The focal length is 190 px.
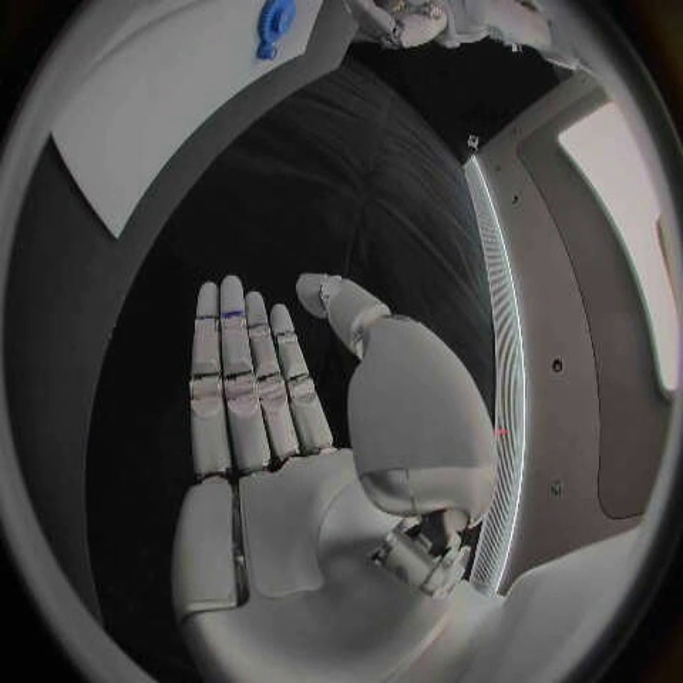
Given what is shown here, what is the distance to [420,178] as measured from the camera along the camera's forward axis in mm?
1186

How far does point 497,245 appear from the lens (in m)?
1.427

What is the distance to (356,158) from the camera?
0.848 meters

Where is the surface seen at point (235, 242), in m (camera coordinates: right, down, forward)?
(-0.296, -0.231, 0.491)

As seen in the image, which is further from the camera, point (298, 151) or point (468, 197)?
point (468, 197)

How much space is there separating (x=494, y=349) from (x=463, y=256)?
650mm

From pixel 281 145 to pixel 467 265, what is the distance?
1.434 meters

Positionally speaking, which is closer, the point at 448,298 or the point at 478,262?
the point at 448,298

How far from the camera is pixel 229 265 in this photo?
46.8 centimetres

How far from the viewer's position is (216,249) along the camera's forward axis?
440 mm

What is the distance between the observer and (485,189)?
1.638m

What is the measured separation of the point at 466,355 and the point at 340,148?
1.172 meters

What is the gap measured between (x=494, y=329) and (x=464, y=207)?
1.105 m

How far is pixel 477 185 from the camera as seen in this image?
1764 mm

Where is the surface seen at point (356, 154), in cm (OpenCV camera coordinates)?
(11.1, -81.7, 86.1)

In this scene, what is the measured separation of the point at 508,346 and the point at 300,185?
1670 millimetres

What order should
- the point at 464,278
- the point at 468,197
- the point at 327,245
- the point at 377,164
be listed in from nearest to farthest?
1. the point at 327,245
2. the point at 377,164
3. the point at 464,278
4. the point at 468,197

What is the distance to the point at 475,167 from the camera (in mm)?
1817

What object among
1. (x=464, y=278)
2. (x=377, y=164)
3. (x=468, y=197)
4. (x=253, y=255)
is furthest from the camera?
(x=468, y=197)

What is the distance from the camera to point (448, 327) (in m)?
0.959

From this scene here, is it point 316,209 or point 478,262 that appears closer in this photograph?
point 316,209

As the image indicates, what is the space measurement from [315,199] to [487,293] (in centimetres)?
161.5

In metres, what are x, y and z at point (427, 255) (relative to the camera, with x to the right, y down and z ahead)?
(0.523, -0.391, 0.986)
